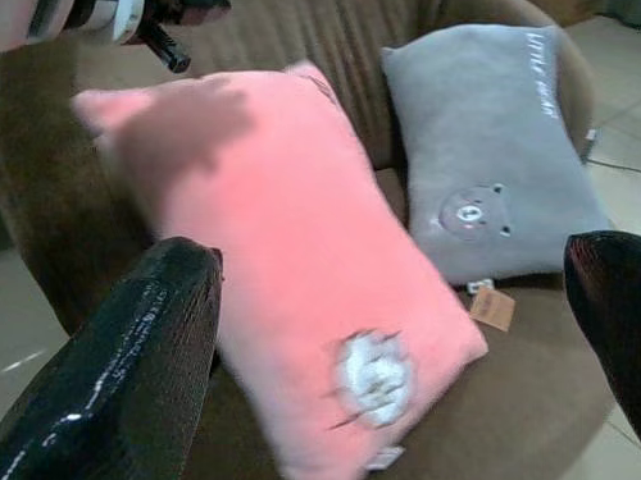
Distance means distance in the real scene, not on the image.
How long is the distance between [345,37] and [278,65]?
0.12 m

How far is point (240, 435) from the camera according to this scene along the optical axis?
1.687 ft

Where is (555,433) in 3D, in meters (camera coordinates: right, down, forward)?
(0.238, 0.196, 0.523)

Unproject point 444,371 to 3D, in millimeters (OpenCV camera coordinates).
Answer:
(115, 123, 487)

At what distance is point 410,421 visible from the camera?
465 millimetres

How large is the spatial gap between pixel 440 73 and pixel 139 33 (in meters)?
0.45

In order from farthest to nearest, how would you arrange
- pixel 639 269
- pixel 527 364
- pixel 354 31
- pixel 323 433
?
pixel 354 31, pixel 527 364, pixel 323 433, pixel 639 269

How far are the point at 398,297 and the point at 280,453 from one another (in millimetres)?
165

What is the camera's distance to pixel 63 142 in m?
0.47

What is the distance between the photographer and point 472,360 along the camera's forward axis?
0.54 metres

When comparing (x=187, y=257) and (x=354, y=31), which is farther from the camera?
(x=354, y=31)

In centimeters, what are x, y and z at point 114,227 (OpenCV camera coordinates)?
(-17.8, -1.2, 46.7)

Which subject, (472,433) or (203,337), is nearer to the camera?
(203,337)

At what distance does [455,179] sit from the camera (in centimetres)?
60.7

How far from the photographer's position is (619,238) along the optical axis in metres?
0.09

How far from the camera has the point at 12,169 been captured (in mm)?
451

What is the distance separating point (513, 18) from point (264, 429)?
2.257ft

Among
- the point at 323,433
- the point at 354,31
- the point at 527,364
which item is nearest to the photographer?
the point at 323,433

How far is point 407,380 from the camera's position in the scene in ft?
1.50

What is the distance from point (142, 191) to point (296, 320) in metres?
0.17

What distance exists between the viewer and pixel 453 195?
0.60 meters

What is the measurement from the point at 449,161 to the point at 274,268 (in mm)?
284

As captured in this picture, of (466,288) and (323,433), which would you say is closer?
(323,433)
